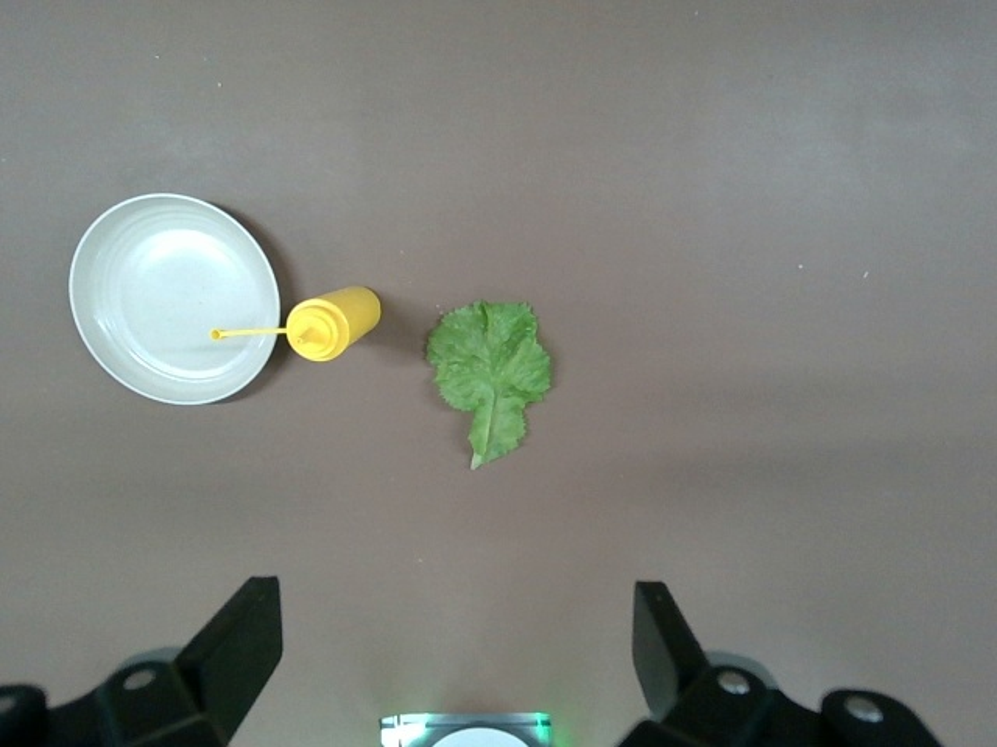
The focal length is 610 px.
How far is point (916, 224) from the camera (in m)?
0.570
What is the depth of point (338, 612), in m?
0.662
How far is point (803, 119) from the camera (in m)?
0.550
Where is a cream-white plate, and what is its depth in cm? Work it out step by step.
Pixel: (167, 268)
Edges: (70, 299), (278, 299)
Apparent span = 278 - 70 = 208 px
Physical span ~ 19.3 cm
Distance from the camera = focal length * physical span / apparent span = 610 * 19.3 / 208 = 56.6 cm
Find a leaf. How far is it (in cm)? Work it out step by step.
Pixel: (489, 361)
Edges: (467, 306), (522, 436)
Apparent span = sqrt((522 - 467)**2 + (436 - 306)**2) = 141 px
Physical span ~ 14.1 cm
Distance from the camera = focal length * physical span / apparent span = 610 * 14.1 / 141 = 61.0 cm
